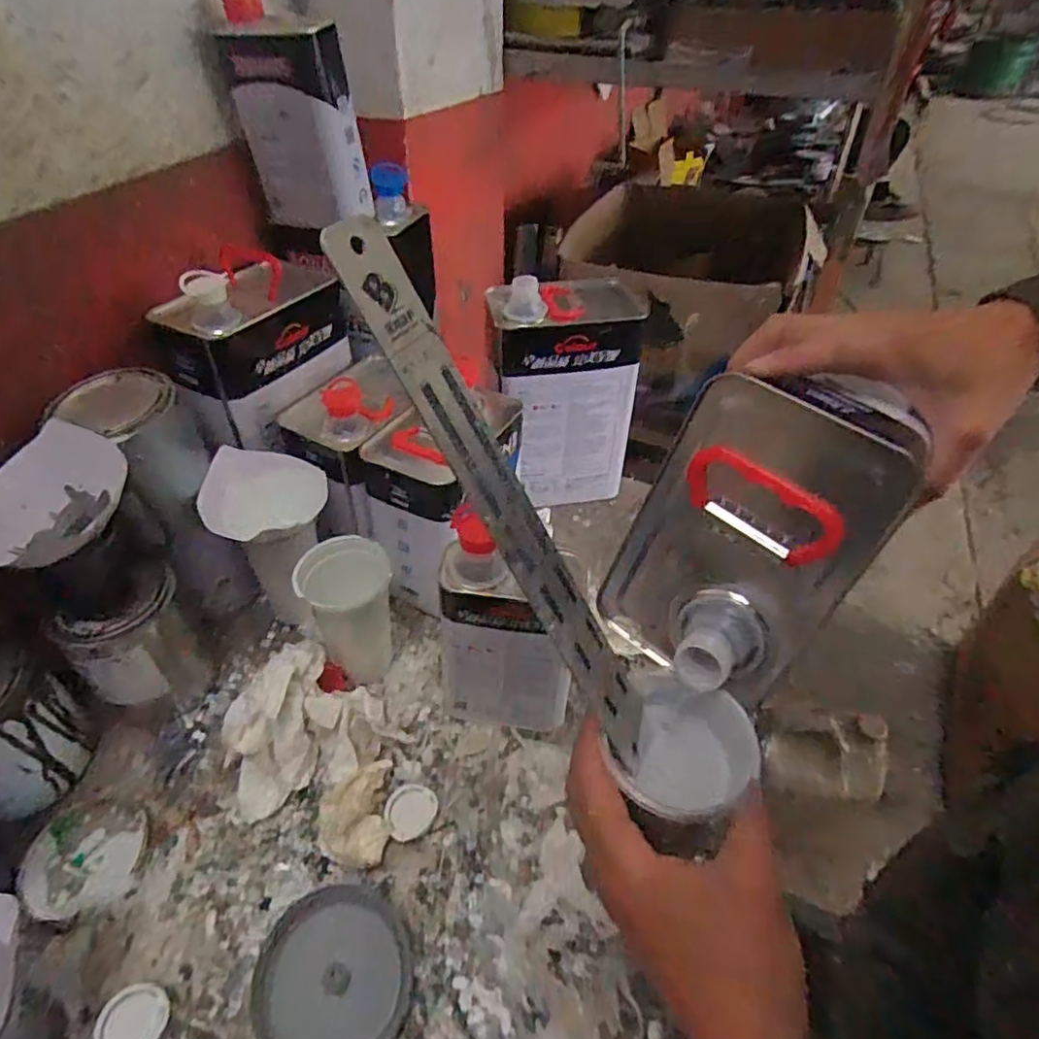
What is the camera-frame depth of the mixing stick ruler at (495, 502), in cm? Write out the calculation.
Edges: (341, 221), (639, 737)
Actual span across the line of sight ~ 26.5 cm
Span in pixels = sqrt((639 - 341)**2 + (737 - 221)**2) = 596 px
Focal length ~ 630 px
Depth = focal length * actual span / span in pixels = 630 * 26.5 / 596 = 28.0 cm
